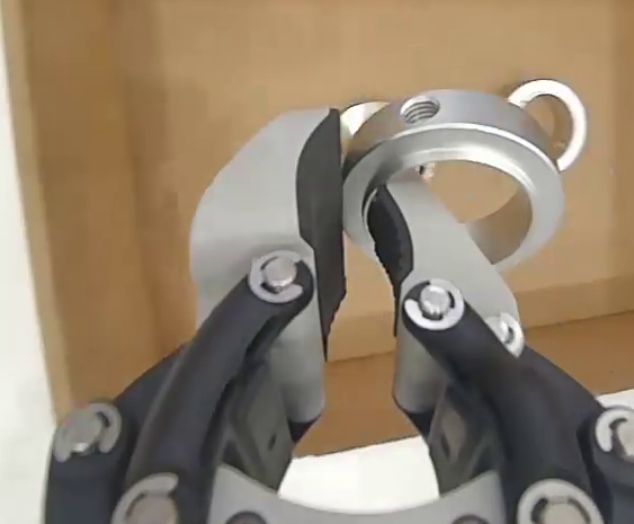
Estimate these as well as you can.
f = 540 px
**what depth is the spot at pixel (369,329) at
Round it.**
28 centimetres

**what's the real distance the spot at pixel (381,416) to the spot at pixel (64,402)
Round it.**
12 centimetres

**Does the gap between the lens and the spot at pixel (592,203) exceed 70 centimetres?**
no

**Which is the closer of the two, the spot at pixel (292,280) or the spot at pixel (501,141)?**
the spot at pixel (292,280)

